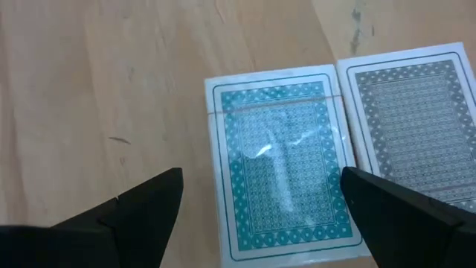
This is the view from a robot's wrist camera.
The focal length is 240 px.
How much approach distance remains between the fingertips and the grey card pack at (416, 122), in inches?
roughly 0.6 in
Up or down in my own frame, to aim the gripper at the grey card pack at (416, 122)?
up
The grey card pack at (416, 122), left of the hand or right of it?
right
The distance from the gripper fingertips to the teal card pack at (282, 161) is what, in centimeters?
roughly 1.2 cm
